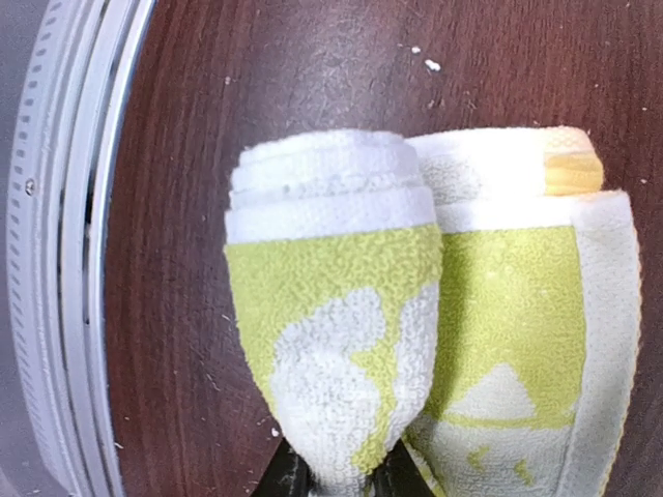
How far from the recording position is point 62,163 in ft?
0.471

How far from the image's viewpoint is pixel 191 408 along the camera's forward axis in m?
0.133

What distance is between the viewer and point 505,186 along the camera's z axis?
2.65 inches

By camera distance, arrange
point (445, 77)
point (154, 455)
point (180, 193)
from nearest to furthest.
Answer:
point (445, 77)
point (180, 193)
point (154, 455)

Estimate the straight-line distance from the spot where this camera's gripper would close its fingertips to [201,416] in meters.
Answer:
0.074

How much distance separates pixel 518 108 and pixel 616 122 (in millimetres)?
32

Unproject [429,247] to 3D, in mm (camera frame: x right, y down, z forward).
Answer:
(17, 0, 63)

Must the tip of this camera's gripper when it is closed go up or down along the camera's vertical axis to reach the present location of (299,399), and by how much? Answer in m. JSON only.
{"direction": "up", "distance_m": 0.026}

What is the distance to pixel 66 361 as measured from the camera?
165 mm

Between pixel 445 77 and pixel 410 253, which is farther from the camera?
pixel 445 77

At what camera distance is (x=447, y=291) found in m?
0.076

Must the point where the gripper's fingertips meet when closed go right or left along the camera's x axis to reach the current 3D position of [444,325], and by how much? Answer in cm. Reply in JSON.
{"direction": "right", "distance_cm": 2.3}

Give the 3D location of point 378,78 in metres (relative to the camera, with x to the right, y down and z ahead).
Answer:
(0.013, -0.050, 0.096)

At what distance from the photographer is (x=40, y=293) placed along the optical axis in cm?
16.3

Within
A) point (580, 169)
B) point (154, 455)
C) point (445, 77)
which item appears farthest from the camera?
point (154, 455)

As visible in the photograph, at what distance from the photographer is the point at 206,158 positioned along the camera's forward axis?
0.116 metres

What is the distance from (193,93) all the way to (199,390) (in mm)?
118

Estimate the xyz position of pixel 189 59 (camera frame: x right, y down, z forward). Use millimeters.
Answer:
(-58, -73, 116)

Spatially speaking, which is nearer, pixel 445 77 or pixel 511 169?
pixel 511 169

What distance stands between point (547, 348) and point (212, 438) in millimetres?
135

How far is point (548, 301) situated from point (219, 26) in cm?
13.9

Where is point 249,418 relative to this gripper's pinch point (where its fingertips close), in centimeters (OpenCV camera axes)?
(-3.6, 1.3, 3.2)

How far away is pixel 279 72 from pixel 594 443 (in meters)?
0.143

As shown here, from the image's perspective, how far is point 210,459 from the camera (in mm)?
135

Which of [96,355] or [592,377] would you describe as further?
[96,355]

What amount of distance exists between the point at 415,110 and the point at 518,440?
94 mm

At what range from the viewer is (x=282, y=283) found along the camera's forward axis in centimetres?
6.0
